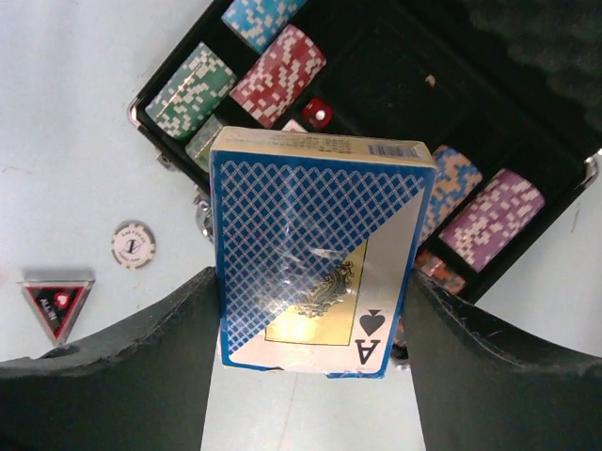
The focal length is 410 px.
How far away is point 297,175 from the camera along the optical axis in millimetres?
113

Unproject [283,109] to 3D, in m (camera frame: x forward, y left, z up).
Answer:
(0.307, 0.013, 0.088)

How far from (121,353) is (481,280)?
0.272 metres

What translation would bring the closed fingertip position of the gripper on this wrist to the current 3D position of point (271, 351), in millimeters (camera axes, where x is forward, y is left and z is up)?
(0, 14, -28)

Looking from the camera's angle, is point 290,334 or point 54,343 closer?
point 290,334

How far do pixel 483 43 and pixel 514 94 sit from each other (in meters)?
0.042

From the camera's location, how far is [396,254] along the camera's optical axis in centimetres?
12.6

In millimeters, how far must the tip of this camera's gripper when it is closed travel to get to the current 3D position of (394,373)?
228

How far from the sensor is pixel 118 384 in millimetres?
69

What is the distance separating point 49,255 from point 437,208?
13.39 inches

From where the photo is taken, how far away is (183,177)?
0.353 metres

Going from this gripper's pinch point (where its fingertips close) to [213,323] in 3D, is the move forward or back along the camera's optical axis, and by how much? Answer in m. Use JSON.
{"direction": "back", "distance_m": 0.019}

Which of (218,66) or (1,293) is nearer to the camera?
(218,66)

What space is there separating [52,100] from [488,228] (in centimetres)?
38.1

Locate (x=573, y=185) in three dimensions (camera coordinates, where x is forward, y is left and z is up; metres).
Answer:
(0.281, -0.194, 0.029)

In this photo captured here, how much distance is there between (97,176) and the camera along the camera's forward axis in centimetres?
36.3

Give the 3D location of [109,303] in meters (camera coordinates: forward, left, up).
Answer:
(0.367, 0.172, -0.070)

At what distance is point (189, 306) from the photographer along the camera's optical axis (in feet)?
0.350

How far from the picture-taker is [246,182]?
0.116m

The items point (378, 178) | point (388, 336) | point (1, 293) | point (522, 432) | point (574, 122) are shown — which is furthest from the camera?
point (1, 293)

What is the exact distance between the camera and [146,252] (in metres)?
0.358

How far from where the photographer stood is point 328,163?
0.364ft

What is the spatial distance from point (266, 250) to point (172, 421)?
0.053m

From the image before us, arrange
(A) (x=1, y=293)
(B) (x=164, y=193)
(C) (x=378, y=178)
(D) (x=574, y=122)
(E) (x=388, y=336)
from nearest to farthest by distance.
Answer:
(C) (x=378, y=178), (E) (x=388, y=336), (D) (x=574, y=122), (B) (x=164, y=193), (A) (x=1, y=293)

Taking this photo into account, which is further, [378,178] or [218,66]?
[218,66]

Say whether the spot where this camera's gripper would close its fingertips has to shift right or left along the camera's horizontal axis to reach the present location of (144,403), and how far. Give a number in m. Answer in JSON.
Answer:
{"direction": "left", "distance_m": 0.034}

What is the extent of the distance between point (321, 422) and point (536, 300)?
20.6 cm
